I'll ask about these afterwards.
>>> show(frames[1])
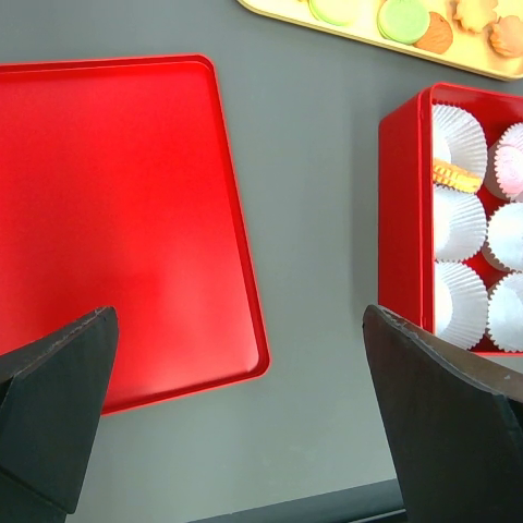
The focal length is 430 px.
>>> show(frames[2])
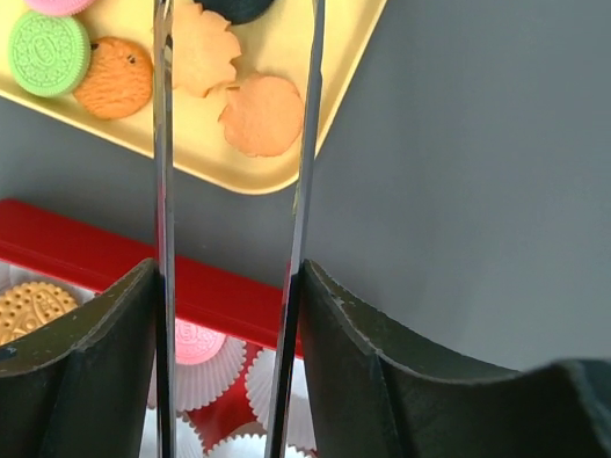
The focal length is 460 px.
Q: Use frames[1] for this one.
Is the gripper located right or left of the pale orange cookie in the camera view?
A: left
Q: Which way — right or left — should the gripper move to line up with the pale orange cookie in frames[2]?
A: left
